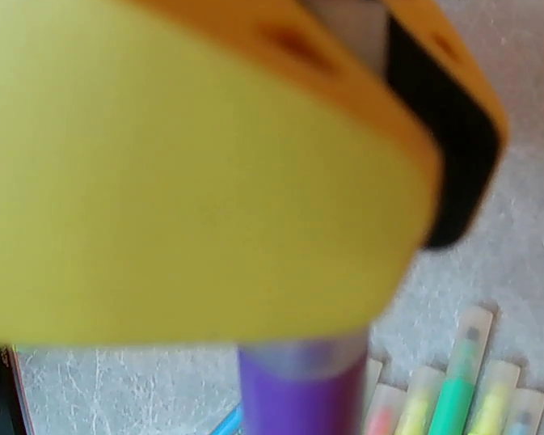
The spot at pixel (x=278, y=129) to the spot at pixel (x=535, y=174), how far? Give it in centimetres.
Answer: about 27.5 cm
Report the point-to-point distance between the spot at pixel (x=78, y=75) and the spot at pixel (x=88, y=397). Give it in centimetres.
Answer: about 33.8 cm
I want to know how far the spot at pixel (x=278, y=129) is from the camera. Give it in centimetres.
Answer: about 3.7 cm
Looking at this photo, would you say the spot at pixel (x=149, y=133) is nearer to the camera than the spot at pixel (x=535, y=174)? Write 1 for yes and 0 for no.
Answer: 1
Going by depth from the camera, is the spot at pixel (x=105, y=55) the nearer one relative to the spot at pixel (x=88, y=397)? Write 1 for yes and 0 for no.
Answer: 1
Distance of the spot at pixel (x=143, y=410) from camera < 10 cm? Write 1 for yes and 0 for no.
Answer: 0
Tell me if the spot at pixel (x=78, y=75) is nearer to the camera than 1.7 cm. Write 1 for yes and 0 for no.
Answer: 0
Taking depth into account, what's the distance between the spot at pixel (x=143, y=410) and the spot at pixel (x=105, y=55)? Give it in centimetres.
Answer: about 30.8 cm
